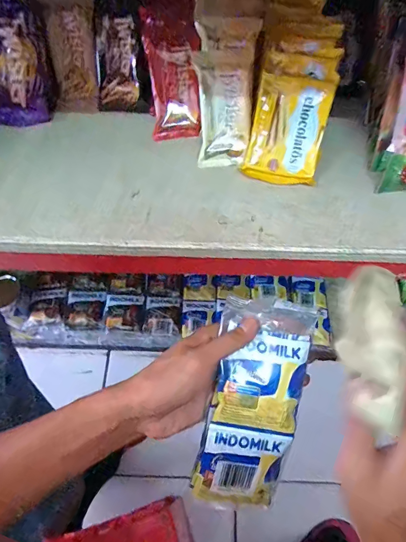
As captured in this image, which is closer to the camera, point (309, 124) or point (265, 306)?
point (265, 306)

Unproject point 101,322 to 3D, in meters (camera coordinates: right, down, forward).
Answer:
(-0.206, 0.105, 0.735)

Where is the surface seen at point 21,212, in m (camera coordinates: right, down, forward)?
(-0.238, -0.076, 0.472)

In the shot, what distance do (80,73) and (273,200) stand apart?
337mm

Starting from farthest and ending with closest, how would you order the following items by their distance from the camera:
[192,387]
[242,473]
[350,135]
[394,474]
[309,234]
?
[350,135], [309,234], [242,473], [192,387], [394,474]

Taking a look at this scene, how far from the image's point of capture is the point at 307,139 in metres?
0.461

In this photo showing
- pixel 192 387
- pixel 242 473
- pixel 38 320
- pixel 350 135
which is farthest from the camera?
pixel 38 320

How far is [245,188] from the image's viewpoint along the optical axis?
1.567 feet

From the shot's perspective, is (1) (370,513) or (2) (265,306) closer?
(1) (370,513)

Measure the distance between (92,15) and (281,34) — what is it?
254 millimetres

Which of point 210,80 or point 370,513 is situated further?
point 210,80

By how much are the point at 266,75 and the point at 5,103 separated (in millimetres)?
366

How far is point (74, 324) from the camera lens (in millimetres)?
723

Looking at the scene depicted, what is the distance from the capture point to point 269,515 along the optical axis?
0.980 meters

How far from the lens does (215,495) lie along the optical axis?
34.2 cm

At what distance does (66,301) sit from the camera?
0.750m

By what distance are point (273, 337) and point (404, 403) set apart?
11.9cm

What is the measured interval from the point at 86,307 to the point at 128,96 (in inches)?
16.43

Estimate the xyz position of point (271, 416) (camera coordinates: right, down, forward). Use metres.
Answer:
(0.061, 0.129, 0.321)

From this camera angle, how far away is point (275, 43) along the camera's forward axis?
46.1 cm

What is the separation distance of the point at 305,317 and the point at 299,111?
0.274 m

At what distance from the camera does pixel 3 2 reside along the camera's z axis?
472mm

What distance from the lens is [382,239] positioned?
43.8 cm
